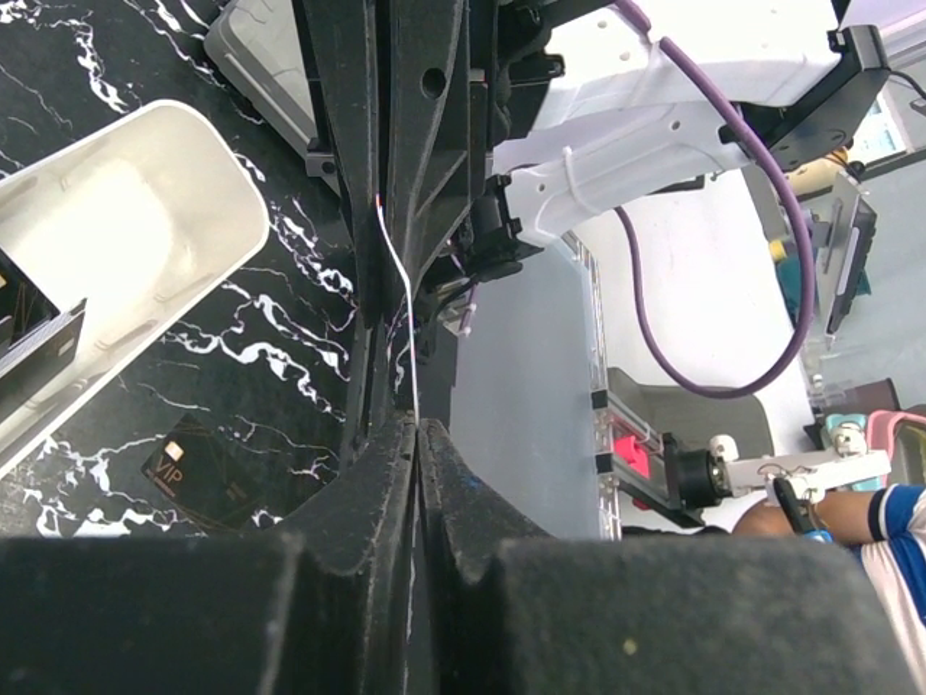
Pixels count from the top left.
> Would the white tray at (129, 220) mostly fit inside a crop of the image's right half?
no
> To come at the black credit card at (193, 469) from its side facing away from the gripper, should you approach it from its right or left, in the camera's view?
left
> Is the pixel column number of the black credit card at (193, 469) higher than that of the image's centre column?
no
